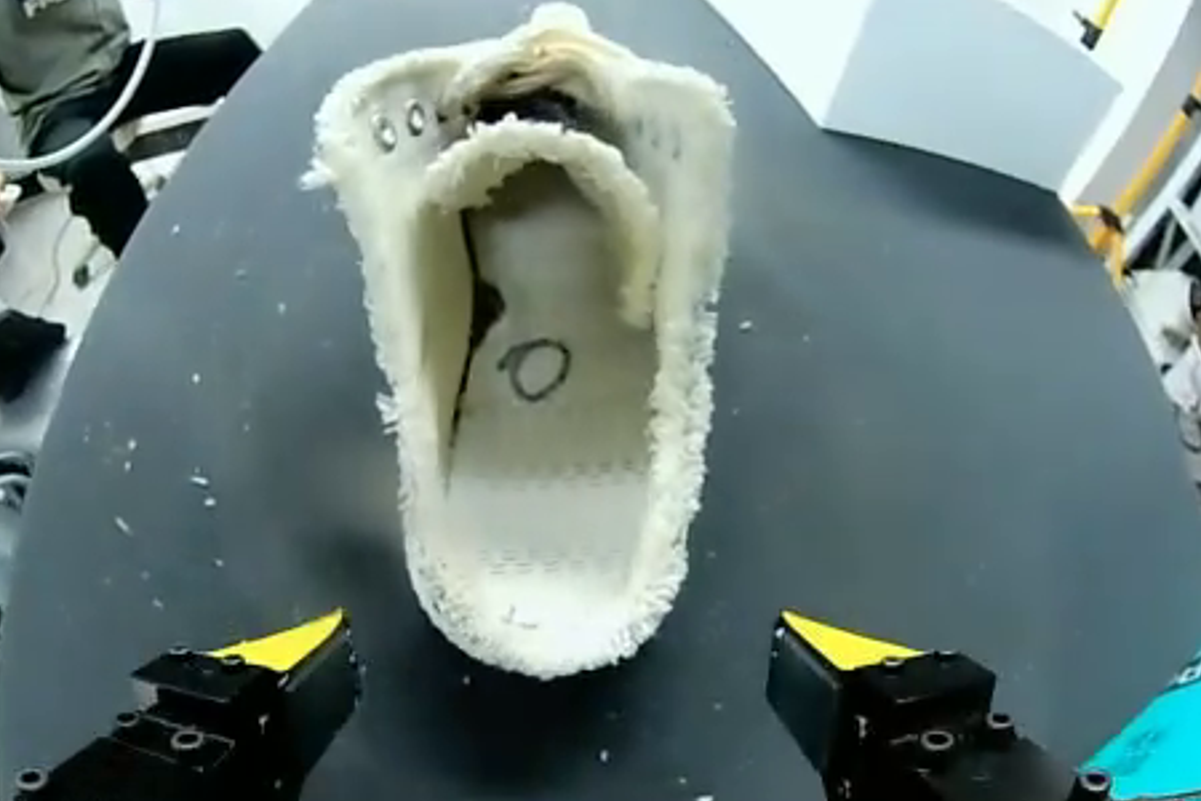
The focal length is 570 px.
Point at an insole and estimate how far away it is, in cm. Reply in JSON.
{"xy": [551, 441], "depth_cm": 16.9}
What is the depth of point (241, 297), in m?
0.201
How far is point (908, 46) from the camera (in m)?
0.240
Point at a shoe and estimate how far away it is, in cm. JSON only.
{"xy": [545, 556], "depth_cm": 15.2}
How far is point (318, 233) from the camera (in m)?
0.220
